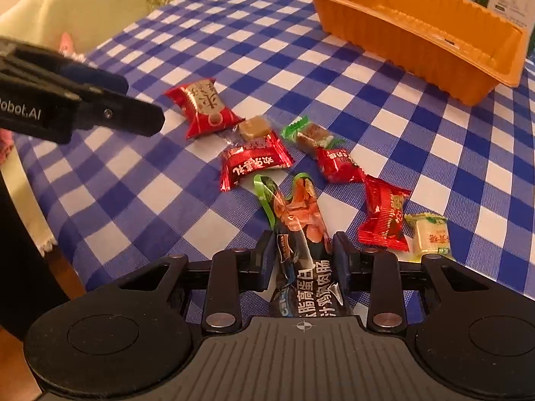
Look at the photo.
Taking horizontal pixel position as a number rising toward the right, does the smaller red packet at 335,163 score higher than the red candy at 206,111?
Yes.
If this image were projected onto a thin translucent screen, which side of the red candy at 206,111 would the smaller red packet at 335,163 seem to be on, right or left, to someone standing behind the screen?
Left.
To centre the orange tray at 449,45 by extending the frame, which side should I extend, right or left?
Right.
